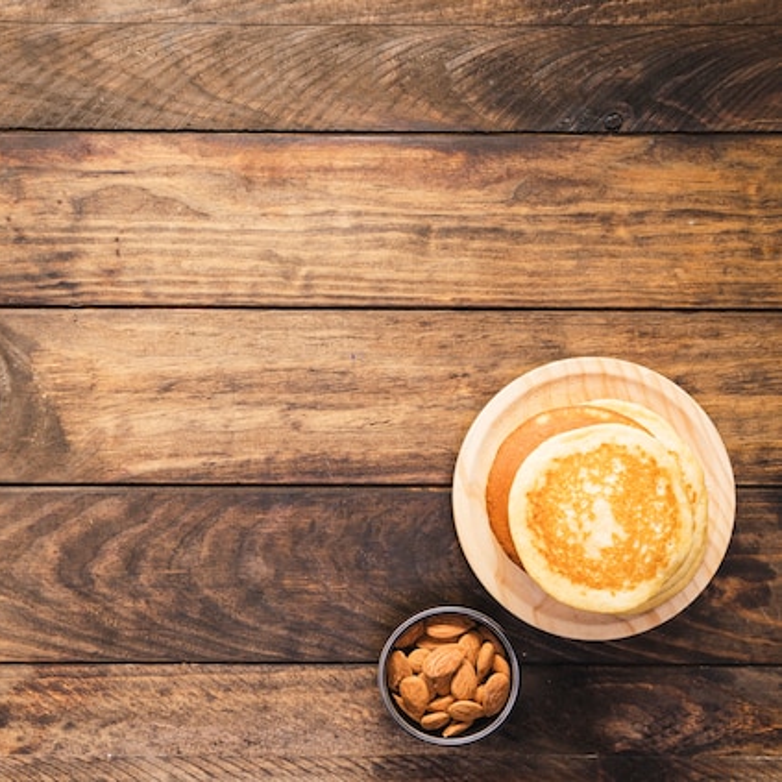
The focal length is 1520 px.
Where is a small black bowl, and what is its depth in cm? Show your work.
Location: (479, 723)
Edges: (381, 651), (513, 705)
Size in the image = sqrt((513 - 381)**2 + (705 - 651)**2) = 143 px
Actual size ~ 8.9 cm
Distance from the camera = focal length * actual size / size in the image = 1520 * 8.9 / 143 = 94.6 cm
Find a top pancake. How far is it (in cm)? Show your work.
Location: (601, 516)
Edges: (559, 433), (646, 605)
Size in the image = sqrt((646 - 559)**2 + (605 - 433)**2) = 193 px
Actual size ~ 11.5 cm
Distance from the camera = focal length * actual size / size in the image = 1520 * 11.5 / 193 = 90.6 cm
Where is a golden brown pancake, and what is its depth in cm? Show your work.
Location: (692, 490)
Edges: (651, 411), (692, 579)
Size in the image = sqrt((692 - 651)**2 + (579 - 411)**2) = 173 px
Actual size ~ 10.5 cm
Distance from the camera = focal length * actual size / size in the image = 1520 * 10.5 / 173 = 92.3 cm
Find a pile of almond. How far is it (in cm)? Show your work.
Location: (448, 673)
Edges: (389, 655), (507, 694)
Size in the image = sqrt((507 - 389)**2 + (694 - 655)**2) = 124 px
Actual size ~ 7.7 cm
Distance from the camera = focal length * actual size / size in the image = 1520 * 7.7 / 124 = 94.4 cm
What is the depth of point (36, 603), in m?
0.991
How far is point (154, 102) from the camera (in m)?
0.984
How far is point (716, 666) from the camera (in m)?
0.989
